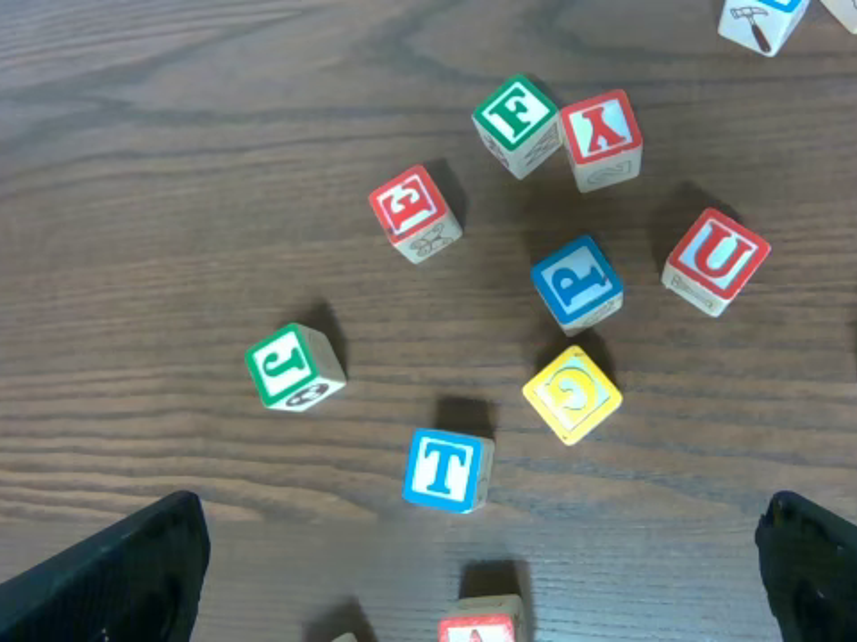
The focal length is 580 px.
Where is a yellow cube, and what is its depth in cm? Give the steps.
Position in the image: (574, 395)
Edge pixels: (547, 366), (597, 424)
Size in pixels = √((597 − 547)² + (424 − 366)²) = 77 px
True size ≈ 3.0 cm
Depth = focal length × true size ÷ size in pixels = 580 × 3.0 ÷ 77 = 22.6 cm
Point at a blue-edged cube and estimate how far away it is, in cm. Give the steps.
Position in the image: (450, 457)
Edge pixels: (441, 508), (455, 434)
Size in pixels = √((455 − 441)² + (508 − 434)²) = 75 px
True size ≈ 3.0 cm
Depth = focal length × true size ÷ size in pixels = 580 × 3.0 ÷ 75 = 23.2 cm
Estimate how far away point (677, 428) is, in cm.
25.2
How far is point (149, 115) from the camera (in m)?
0.352
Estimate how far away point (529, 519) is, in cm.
25.8
